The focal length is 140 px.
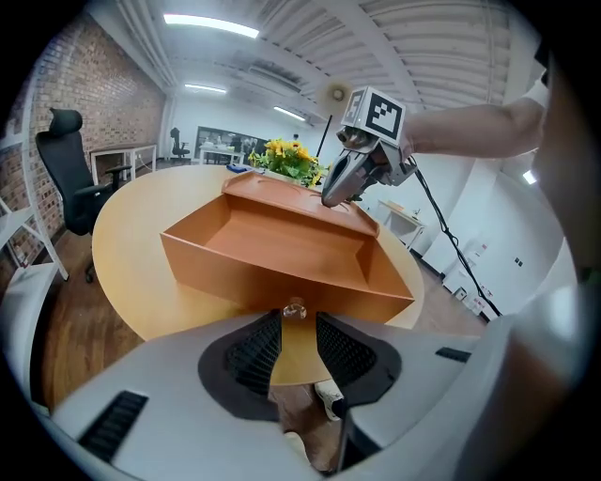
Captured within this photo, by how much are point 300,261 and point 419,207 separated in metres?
3.70

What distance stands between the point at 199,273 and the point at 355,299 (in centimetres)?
13.1

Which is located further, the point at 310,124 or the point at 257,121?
the point at 310,124

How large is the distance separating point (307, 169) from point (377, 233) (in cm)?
26.5

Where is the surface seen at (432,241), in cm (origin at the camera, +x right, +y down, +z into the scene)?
(291.3, 11.2, 246.2)

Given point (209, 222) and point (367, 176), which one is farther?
point (367, 176)

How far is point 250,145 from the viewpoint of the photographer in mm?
4548

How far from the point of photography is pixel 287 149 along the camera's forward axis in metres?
0.32

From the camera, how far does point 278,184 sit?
10.42 inches

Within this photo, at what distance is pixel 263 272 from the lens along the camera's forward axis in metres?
0.10

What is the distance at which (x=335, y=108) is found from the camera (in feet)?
11.21

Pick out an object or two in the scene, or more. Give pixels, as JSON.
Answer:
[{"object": "small clear knob", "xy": [296, 309]}]

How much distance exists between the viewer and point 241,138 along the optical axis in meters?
4.27

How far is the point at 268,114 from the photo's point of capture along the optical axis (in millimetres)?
4038

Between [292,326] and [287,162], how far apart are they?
37.5 cm

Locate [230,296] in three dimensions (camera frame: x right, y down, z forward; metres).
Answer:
(-0.062, 0.053, 0.114)

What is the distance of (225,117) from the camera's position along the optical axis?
3.57 meters
